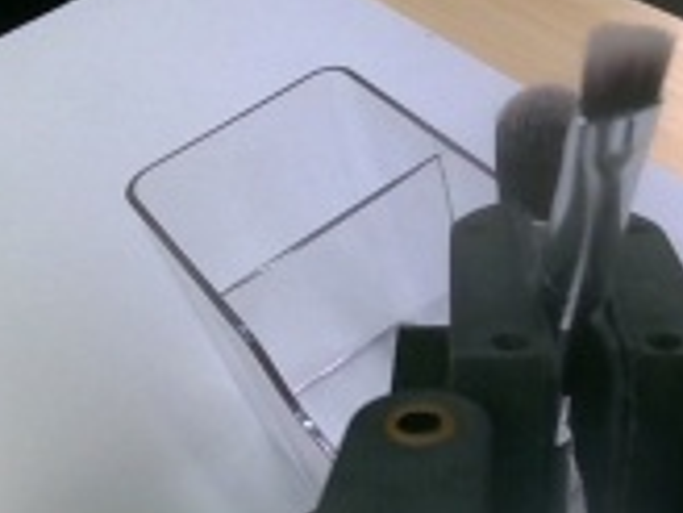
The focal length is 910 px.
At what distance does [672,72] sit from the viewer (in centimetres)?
37.8

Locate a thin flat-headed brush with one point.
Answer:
[622, 77]

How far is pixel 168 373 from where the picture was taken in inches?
12.06

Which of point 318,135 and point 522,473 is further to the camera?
point 318,135

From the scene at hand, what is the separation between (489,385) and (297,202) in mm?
162

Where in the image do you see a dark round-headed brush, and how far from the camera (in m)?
(535, 143), 0.159 m

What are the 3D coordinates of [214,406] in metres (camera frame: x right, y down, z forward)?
(-0.038, 0.047, 0.292)

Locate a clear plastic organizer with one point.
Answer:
(276,227)

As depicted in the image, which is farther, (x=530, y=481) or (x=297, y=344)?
(x=297, y=344)

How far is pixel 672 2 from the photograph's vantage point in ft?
4.926

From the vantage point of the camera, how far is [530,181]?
161 mm

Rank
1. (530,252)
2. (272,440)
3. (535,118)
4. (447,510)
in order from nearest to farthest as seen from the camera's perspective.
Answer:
1. (447,510)
2. (530,252)
3. (535,118)
4. (272,440)

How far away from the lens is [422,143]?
0.673 feet

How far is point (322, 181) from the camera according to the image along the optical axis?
0.236 meters

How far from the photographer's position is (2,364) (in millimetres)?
328

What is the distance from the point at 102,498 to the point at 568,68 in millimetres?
259

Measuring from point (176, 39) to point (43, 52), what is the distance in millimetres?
73

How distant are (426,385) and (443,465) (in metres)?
0.019

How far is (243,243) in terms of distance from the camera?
0.231m

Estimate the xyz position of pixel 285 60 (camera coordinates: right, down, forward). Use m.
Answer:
(-0.024, -0.089, 0.416)
